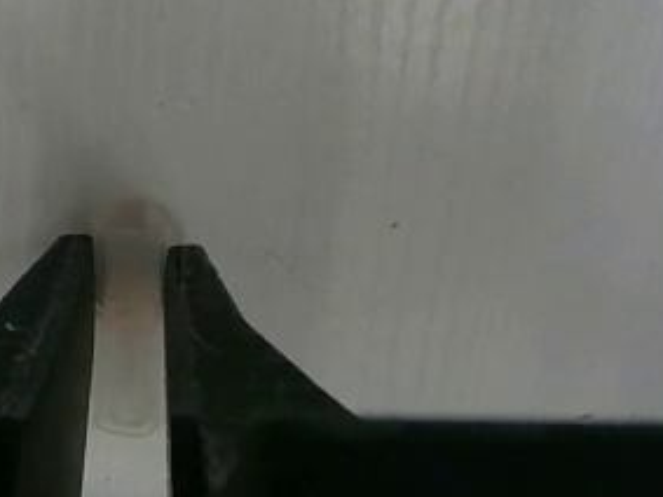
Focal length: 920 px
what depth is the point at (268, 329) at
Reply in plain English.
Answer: Looks like 16.1 centimetres.
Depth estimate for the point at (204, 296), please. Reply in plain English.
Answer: The camera is 11.7 centimetres from the point at (204, 296).
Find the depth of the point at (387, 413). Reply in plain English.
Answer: Depth: 17.6 centimetres.
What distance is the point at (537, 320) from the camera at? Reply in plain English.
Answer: I'd estimate 17.3 centimetres.
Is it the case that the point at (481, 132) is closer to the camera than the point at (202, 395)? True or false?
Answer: False.
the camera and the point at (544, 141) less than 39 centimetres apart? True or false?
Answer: True.
